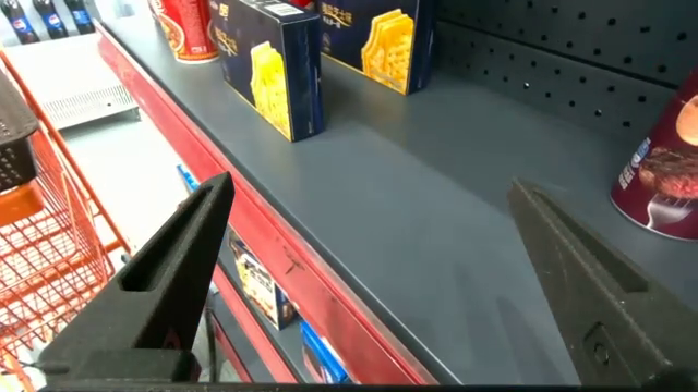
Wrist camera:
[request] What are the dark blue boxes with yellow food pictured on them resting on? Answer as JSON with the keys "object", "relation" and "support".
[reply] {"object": "dark blue boxes", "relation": "on", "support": "grey shelf"}
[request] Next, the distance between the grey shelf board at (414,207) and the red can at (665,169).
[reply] 6.7 in
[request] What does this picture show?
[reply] A gripper's two dark jaws are open over a grey store shelf with a red front edge, with some boxes and cans around and an orange shopping cart to the left.
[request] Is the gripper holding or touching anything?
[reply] No, its jaws are open with nothing between them.
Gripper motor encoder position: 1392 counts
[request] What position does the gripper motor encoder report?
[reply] The gripper motor encoder reports 1392 counts.
